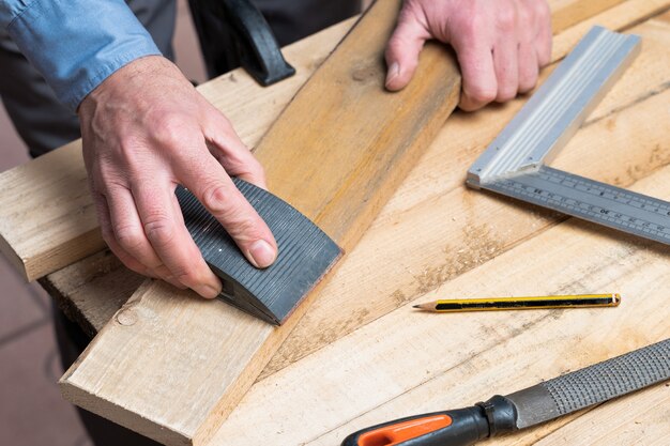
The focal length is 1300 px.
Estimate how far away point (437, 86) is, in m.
1.196
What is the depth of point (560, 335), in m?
1.009
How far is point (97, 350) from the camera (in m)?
0.971
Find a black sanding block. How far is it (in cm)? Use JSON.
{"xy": [273, 279], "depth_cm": 100.3}
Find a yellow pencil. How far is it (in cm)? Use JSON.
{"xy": [521, 304], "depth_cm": 102.5}
